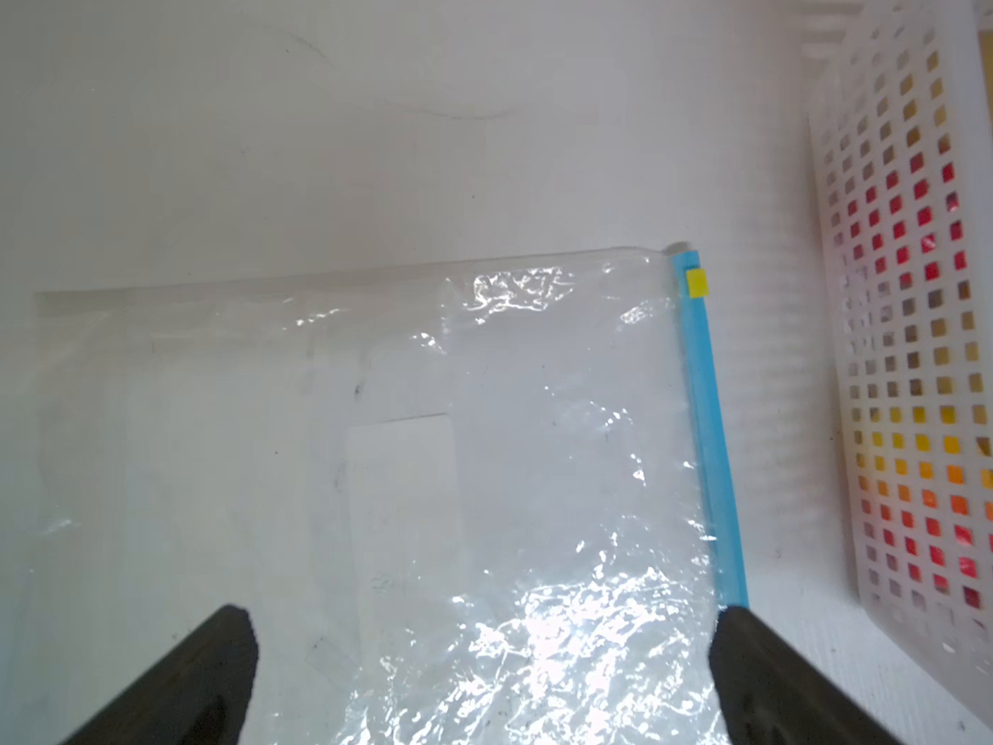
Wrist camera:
What's the distance from the claw tips to the white basket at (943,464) in centimeters? Leave out the unit.
Answer: 21.4
